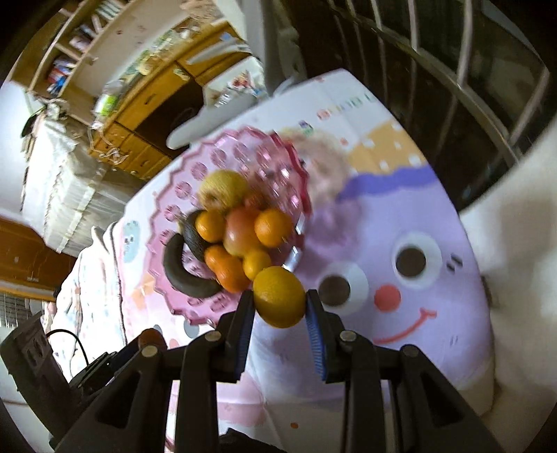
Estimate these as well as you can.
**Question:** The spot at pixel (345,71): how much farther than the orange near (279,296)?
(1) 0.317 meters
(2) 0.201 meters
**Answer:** (2) 0.201 meters

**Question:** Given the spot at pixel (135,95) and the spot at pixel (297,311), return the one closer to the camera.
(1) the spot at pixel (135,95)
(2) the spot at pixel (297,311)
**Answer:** (2) the spot at pixel (297,311)

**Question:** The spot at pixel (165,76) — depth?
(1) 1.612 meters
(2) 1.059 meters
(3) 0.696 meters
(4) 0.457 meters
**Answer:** (3) 0.696 meters

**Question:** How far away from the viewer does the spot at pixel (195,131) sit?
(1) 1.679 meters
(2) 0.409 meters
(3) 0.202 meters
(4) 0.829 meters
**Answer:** (2) 0.409 meters

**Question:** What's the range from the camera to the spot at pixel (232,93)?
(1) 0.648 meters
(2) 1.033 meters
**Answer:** (1) 0.648 meters

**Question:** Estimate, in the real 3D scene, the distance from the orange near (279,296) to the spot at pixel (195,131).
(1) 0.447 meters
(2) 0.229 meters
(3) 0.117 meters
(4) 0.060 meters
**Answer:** (1) 0.447 meters

